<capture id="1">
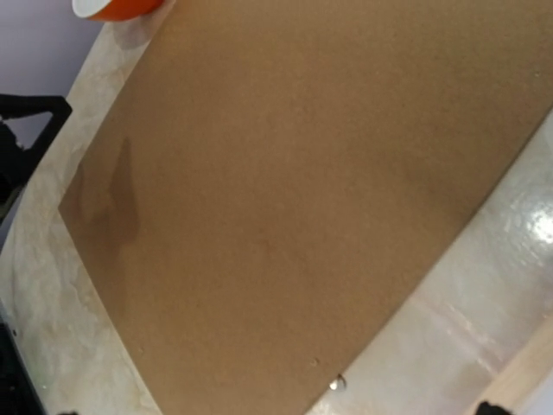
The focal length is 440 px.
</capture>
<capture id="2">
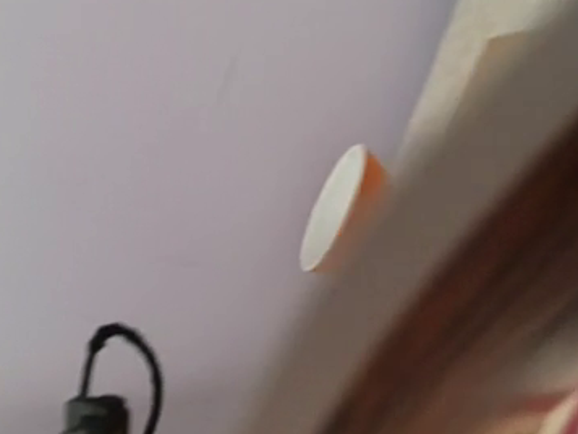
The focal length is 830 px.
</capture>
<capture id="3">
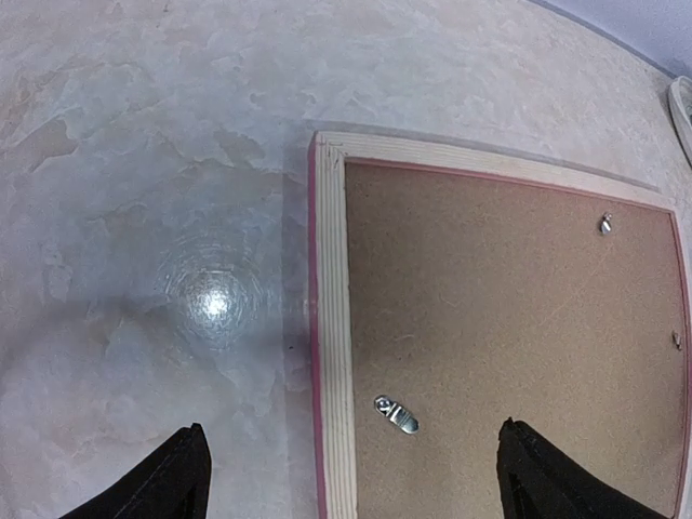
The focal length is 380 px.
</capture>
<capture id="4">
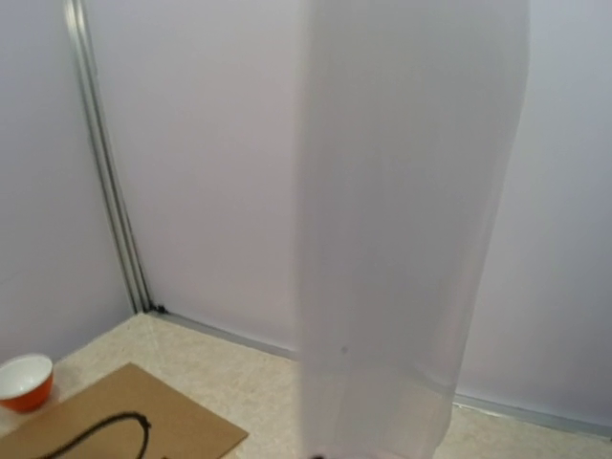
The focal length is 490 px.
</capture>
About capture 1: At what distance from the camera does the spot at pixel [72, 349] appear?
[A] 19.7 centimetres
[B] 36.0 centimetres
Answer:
B
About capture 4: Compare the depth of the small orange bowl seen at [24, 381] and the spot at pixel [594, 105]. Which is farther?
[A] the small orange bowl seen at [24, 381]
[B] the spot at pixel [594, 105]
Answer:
A
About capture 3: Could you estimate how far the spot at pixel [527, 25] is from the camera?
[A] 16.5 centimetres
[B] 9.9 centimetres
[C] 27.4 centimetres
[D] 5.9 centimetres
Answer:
C
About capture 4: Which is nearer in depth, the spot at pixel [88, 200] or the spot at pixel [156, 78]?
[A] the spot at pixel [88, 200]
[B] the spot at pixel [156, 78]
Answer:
B
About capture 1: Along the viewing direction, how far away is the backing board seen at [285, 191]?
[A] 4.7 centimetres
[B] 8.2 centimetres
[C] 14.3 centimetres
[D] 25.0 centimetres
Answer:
D
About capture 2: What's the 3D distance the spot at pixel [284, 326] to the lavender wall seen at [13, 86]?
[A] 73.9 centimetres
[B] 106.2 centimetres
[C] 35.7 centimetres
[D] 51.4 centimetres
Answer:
C
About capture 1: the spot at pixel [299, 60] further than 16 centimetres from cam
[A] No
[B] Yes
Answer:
B
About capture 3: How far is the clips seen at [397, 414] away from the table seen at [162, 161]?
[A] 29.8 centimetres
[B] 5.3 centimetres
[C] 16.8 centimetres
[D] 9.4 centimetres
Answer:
C
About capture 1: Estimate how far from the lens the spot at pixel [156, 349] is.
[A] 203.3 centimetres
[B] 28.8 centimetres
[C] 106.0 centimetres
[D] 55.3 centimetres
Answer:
B
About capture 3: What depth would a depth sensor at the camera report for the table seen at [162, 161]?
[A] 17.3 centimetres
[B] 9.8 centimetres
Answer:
A
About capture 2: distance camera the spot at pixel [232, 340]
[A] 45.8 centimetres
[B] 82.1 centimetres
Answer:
B
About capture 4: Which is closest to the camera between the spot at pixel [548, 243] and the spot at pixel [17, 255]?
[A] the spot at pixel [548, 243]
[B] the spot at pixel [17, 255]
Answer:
A
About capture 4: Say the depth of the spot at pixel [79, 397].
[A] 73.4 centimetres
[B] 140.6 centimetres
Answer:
A
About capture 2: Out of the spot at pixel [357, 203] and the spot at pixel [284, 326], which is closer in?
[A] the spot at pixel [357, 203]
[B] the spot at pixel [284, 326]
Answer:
A
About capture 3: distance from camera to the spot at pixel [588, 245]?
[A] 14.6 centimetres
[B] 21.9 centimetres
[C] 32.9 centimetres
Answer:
B
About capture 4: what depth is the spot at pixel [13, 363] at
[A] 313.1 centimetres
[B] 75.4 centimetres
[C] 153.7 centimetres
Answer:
B
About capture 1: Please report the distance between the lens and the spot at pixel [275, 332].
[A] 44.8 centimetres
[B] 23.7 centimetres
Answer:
B
